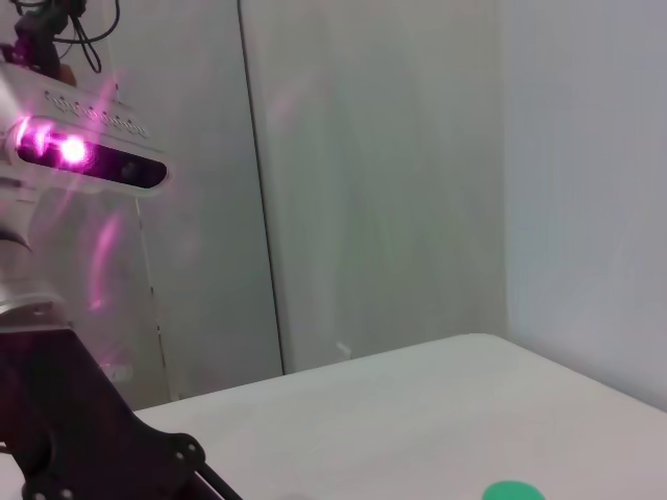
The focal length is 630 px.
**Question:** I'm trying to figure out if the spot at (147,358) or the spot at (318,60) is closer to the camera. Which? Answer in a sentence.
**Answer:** Of the spot at (318,60) and the spot at (147,358), the one nearer the lens is the spot at (318,60).

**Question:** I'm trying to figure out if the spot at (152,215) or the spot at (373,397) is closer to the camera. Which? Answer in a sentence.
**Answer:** Of the spot at (373,397) and the spot at (152,215), the one nearer the lens is the spot at (373,397).

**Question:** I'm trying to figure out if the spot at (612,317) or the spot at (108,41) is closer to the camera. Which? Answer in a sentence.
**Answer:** Of the spot at (108,41) and the spot at (612,317), the one nearer the lens is the spot at (612,317).

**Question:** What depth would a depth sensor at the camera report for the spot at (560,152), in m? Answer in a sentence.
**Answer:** The spot at (560,152) appears at a camera distance of 0.57 m.

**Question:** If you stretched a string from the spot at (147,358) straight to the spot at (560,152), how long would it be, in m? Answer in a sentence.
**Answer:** In the real scene, the spot at (147,358) and the spot at (560,152) are separated by 1.53 m, point to point.

